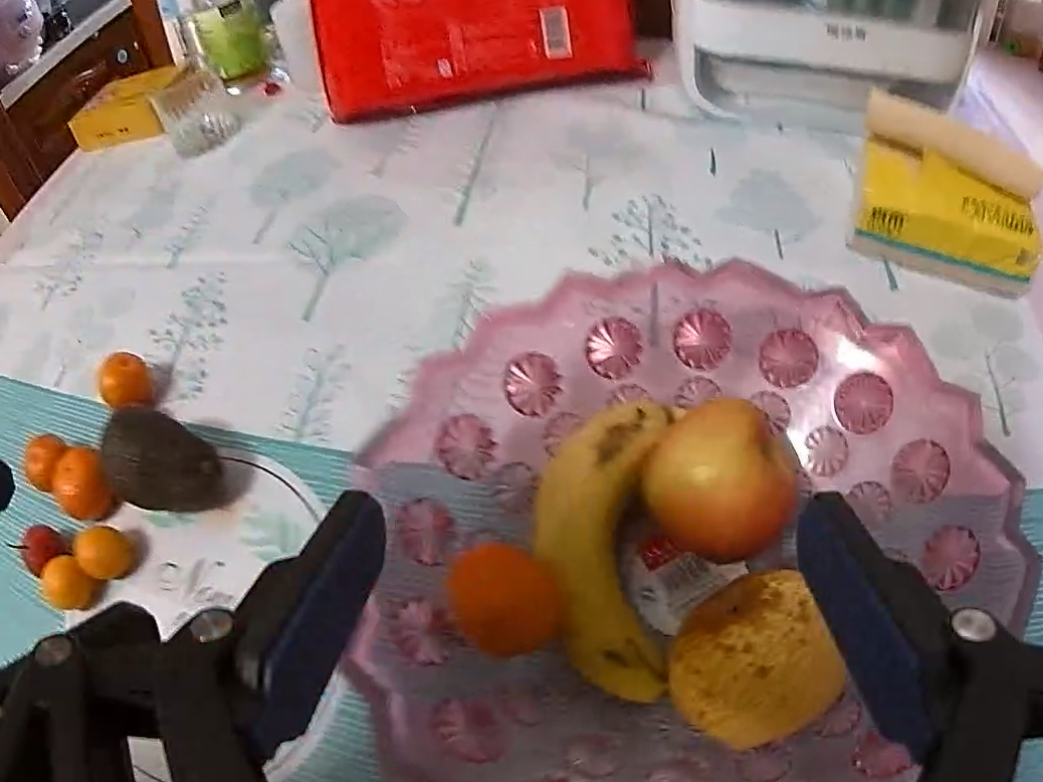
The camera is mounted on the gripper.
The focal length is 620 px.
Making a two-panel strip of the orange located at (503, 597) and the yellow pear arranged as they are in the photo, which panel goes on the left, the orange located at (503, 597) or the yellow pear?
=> The orange.
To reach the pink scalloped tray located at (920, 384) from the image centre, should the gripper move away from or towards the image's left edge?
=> Away from.
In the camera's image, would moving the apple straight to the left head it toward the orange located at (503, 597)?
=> Yes.
